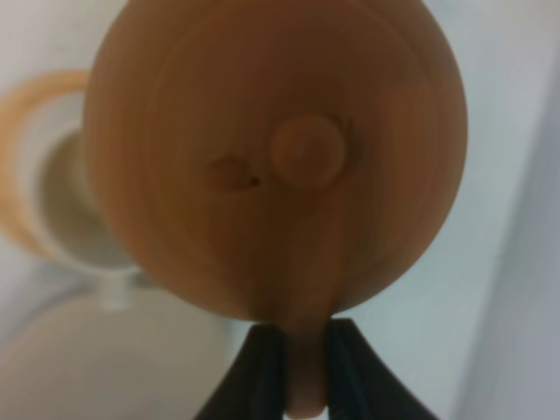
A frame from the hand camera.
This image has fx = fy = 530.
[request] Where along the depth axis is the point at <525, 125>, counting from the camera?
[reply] 34.7 centimetres
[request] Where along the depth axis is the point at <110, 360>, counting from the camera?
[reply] 24.5 centimetres
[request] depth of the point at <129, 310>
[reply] 23.9 centimetres
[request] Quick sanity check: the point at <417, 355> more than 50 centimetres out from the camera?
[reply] no
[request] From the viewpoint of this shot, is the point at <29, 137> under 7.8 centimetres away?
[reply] no
